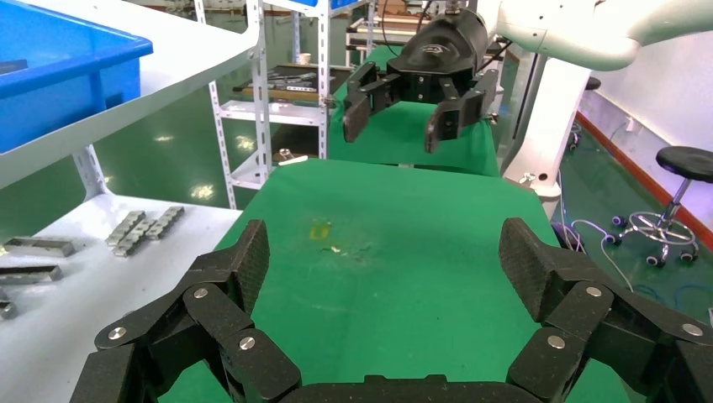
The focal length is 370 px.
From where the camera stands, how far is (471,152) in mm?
1337

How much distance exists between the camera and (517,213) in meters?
0.72
